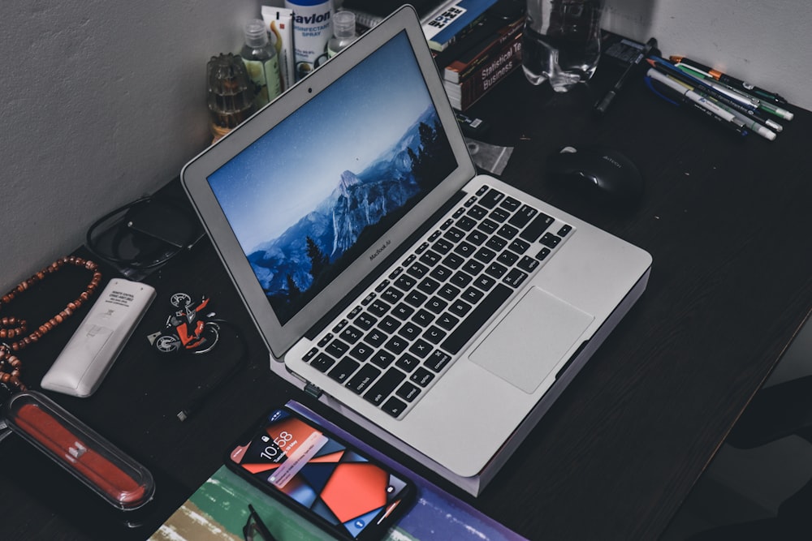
| the white power bank at pixel (99, 338)_width | 0.037 metres |
| est. length of the black mouse at pixel (597, 173) | 0.084 metres |
| true width of the pen at pixel (716, 87) | 0.010 metres |
